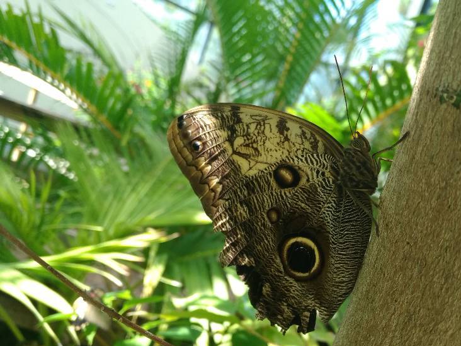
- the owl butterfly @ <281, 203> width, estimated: 7.7 centimeters
